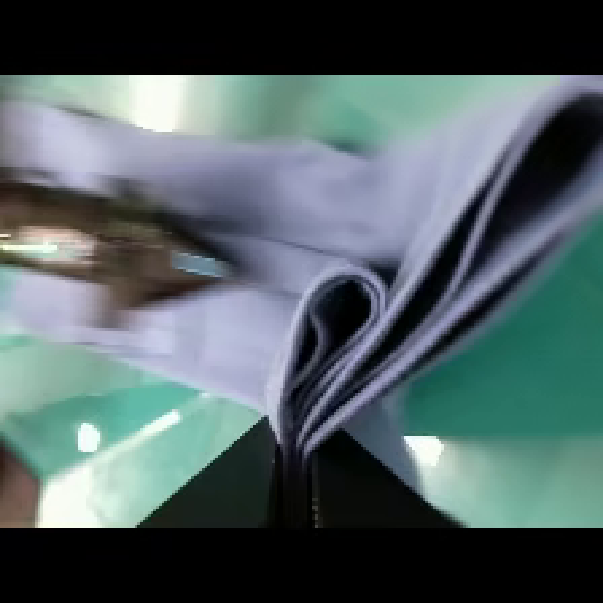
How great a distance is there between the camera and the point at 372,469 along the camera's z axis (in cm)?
12.5

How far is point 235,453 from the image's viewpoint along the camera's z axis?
13.5 cm

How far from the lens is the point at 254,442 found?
14.1 cm

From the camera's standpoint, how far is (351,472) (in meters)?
0.12

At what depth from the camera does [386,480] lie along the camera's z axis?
0.393 ft
